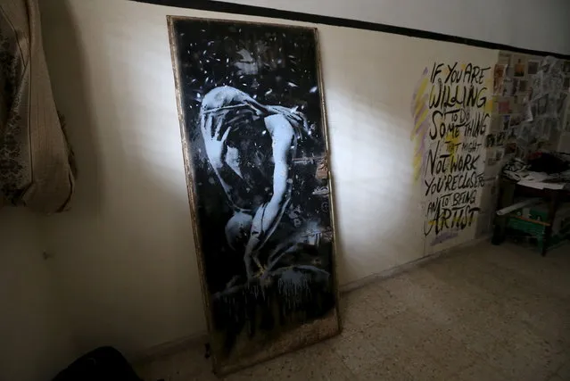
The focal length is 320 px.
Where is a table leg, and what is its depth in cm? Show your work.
Pixel: (550, 220)
Endpoints: (543, 255), (556, 191)
Apparent size = √((556 - 543)² + (255 - 191)²) = 65 px
Actual size ≈ 53.0 cm
Depth = focal length × actual size / apparent size = 320 × 53.0 / 65 = 260.9 cm
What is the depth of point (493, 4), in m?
2.521
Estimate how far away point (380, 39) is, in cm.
206.0
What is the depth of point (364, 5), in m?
1.963
